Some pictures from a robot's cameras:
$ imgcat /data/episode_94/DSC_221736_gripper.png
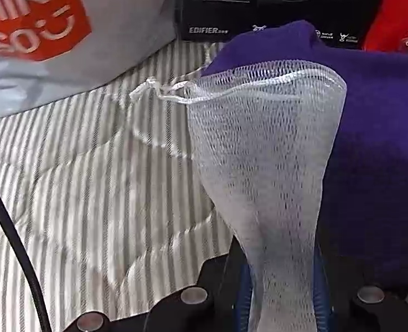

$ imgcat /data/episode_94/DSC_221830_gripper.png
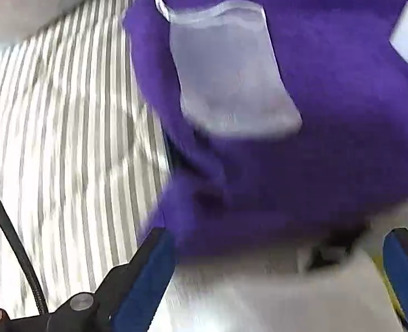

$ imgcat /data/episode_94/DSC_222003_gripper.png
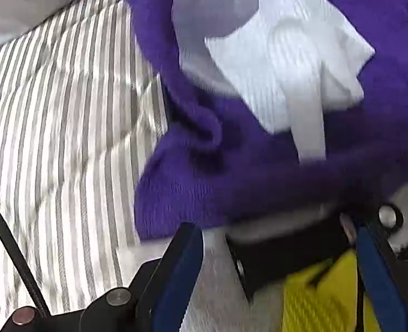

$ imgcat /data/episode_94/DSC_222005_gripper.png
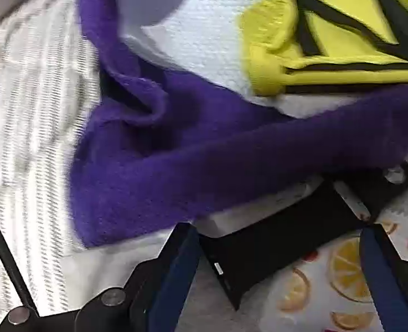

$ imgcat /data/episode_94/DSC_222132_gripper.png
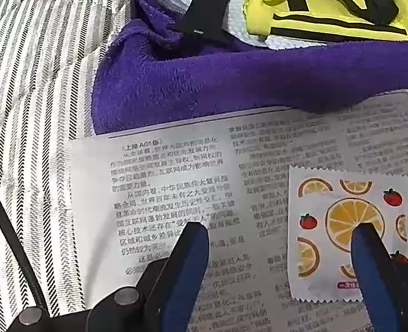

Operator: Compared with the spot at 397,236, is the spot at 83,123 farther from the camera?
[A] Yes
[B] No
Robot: [A]
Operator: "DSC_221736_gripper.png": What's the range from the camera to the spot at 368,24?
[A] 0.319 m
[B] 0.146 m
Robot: [A]
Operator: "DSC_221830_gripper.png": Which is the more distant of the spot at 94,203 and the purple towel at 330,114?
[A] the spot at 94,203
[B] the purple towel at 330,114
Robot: [B]
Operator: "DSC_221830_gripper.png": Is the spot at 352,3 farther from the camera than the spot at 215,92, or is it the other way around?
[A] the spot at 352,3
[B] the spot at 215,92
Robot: [A]
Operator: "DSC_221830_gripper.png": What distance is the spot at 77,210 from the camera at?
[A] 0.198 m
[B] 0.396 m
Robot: [A]
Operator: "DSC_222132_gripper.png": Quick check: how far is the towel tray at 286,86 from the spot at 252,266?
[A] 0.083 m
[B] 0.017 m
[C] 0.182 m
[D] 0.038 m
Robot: [A]
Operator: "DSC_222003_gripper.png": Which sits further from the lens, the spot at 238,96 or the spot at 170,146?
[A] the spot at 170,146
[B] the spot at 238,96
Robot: [B]
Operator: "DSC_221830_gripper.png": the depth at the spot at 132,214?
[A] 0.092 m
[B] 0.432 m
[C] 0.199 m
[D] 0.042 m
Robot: [C]
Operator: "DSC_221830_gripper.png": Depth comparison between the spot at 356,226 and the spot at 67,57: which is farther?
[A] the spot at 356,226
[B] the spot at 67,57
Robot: [B]
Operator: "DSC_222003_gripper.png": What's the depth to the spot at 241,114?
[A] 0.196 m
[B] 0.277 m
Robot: [A]
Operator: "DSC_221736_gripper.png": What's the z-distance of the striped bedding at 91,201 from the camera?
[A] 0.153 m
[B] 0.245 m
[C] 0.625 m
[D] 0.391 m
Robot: [B]
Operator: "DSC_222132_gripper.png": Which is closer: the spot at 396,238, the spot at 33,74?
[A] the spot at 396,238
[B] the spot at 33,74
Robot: [A]
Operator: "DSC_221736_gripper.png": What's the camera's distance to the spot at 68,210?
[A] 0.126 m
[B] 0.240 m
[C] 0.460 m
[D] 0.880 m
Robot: [B]
